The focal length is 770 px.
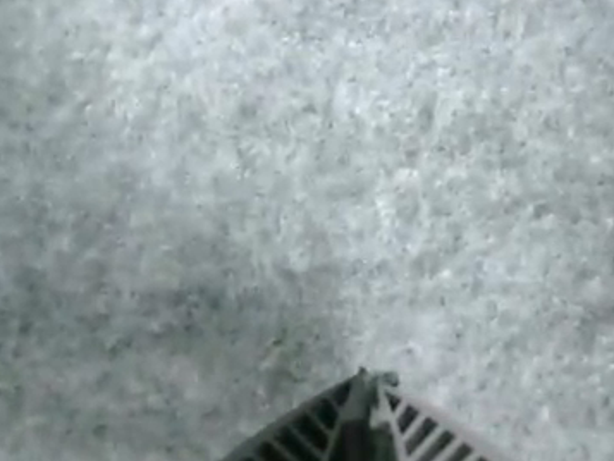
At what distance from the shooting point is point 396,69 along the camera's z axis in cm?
15.2

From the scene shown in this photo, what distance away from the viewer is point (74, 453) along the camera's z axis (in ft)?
0.502

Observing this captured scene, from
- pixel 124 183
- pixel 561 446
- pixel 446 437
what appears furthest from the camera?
pixel 124 183

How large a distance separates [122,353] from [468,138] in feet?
0.258

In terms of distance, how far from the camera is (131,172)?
159 millimetres

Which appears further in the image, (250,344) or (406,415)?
(250,344)

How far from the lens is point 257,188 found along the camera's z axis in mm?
154

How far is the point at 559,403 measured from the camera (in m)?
0.138

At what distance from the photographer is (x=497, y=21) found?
0.150 m

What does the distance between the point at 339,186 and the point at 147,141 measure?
0.039 metres

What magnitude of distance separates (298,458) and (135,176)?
0.235 ft

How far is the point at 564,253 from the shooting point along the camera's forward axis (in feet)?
0.465

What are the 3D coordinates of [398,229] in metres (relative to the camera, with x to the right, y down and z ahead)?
(0.017, 0.000, 0.148)

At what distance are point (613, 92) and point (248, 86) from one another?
0.231ft

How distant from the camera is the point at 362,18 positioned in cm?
15.5

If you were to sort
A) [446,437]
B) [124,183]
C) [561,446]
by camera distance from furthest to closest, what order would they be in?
[124,183]
[561,446]
[446,437]

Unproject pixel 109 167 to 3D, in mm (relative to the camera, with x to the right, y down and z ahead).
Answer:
(-38, -12, 160)

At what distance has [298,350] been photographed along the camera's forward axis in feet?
0.486

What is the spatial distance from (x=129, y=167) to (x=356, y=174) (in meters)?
0.045

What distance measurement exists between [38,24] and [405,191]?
0.081 m

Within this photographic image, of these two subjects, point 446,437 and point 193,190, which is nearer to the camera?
point 446,437

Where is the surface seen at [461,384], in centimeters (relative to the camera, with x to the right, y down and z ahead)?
(2.9, 2.9, 14.2)
